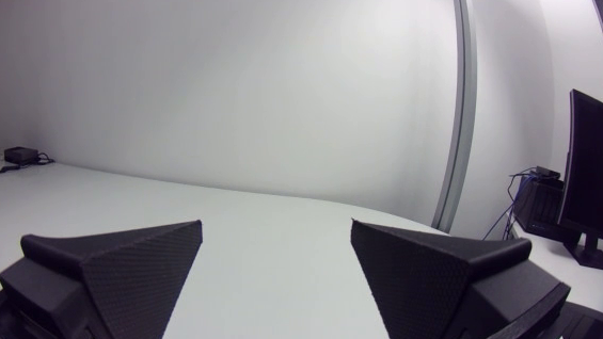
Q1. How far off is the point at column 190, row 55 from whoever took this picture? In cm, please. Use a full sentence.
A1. The range from the camera to the point at column 190, row 55 is 67.3cm.

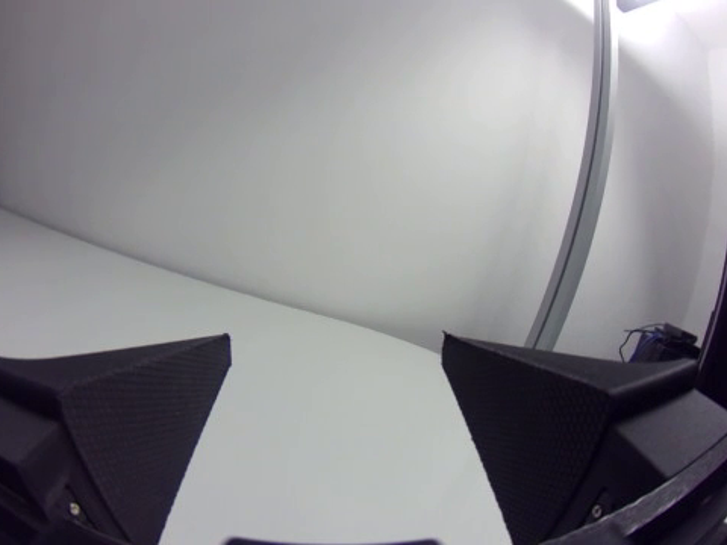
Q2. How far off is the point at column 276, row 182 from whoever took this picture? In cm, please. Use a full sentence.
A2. The range from the camera to the point at column 276, row 182 is 73.4cm.

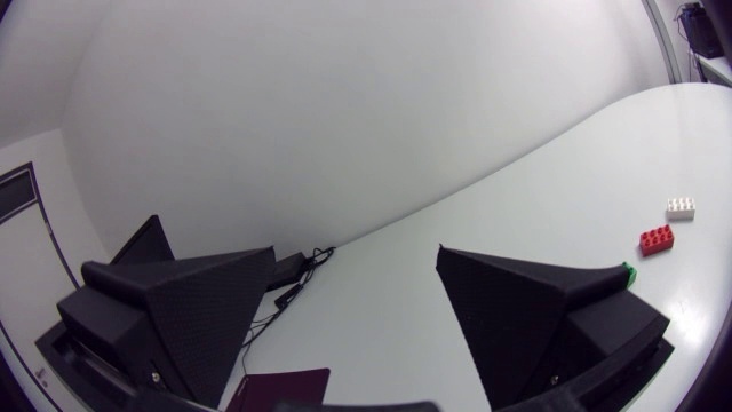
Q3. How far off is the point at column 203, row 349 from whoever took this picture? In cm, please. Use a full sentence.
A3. The range from the camera to the point at column 203, row 349 is 5.3cm.

